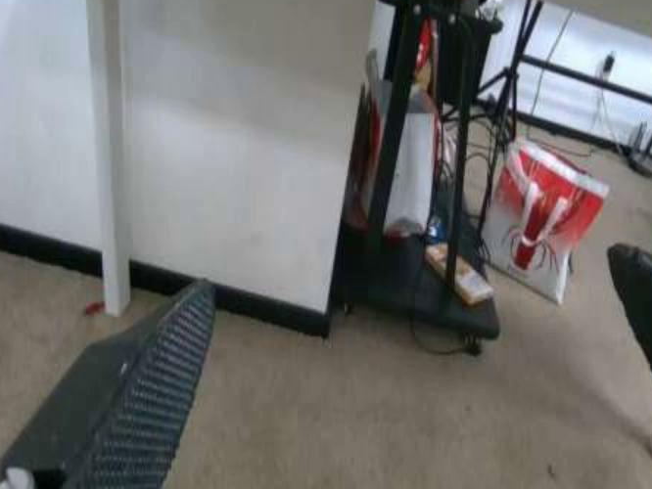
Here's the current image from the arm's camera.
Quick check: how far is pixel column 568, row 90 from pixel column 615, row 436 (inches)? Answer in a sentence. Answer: Measured point to point, pixel column 568, row 90 and pixel column 615, row 436 are 85.8 in apart.
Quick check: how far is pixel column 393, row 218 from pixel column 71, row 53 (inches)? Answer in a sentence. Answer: Measured point to point, pixel column 393, row 218 and pixel column 71, row 53 are 27.8 in apart.
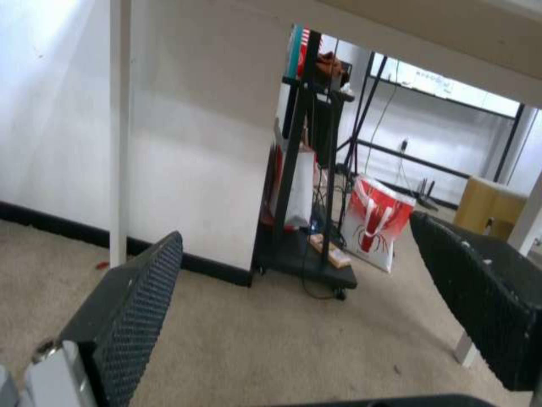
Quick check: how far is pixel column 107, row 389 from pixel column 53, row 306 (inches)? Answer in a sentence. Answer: Measured point to point, pixel column 107, row 389 and pixel column 53, row 306 are 32.7 in apart.
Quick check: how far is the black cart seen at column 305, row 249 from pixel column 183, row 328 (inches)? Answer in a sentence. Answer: Measured point to point, the black cart seen at column 305, row 249 and pixel column 183, row 328 are 21.3 in apart.
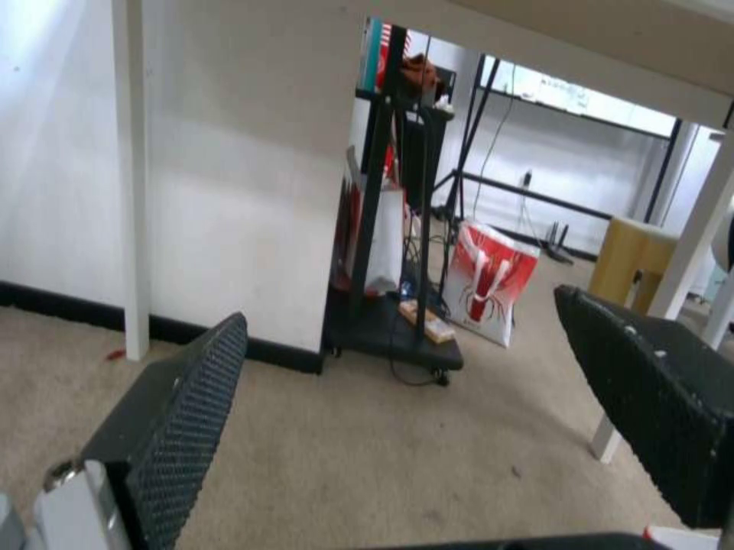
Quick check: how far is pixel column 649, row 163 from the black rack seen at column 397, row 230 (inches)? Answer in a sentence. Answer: Measured point to point, pixel column 649, row 163 and the black rack seen at column 397, row 230 are 112.8 in apart.
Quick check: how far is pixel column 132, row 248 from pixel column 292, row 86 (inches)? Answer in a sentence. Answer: Measured point to point, pixel column 132, row 248 and pixel column 292, row 86 are 16.5 in apart.
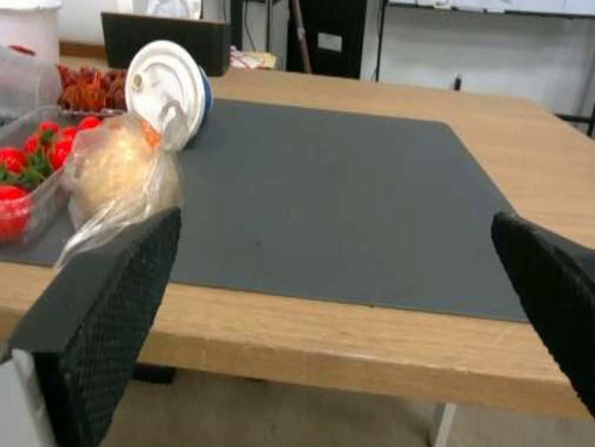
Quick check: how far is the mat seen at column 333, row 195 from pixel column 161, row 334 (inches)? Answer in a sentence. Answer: Measured point to point, the mat seen at column 333, row 195 and pixel column 161, row 334 are 7.2 in apart.
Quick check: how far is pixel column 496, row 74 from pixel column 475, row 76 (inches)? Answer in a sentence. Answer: Measured point to point, pixel column 496, row 74 and pixel column 475, row 76 are 5.8 in apart.
